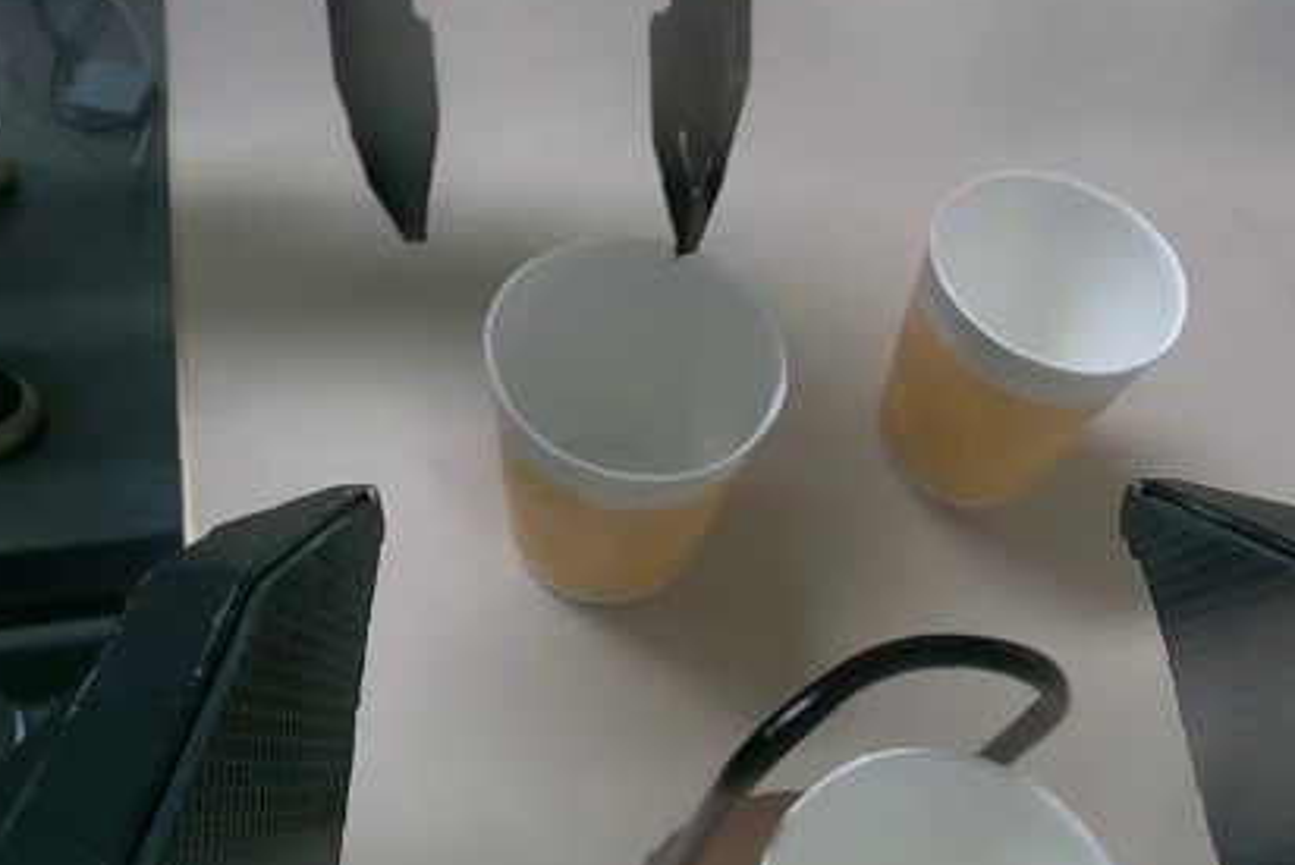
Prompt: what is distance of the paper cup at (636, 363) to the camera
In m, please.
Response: about 0.340 meters

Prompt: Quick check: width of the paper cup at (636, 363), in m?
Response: about 0.065 meters

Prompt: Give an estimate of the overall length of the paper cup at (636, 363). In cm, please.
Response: about 9.7 centimeters

